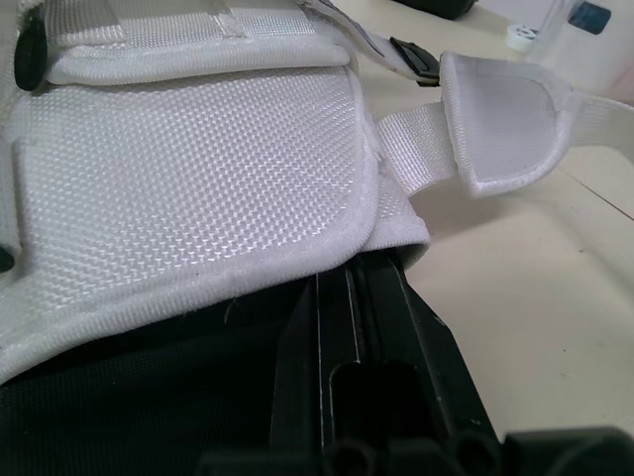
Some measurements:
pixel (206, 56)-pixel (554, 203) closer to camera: pixel (206, 56)
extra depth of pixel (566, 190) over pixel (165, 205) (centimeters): 11.4
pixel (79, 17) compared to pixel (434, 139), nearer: pixel (79, 17)
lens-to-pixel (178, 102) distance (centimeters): 8.6
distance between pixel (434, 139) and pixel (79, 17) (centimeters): 9.4
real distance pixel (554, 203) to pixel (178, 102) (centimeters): 16.7
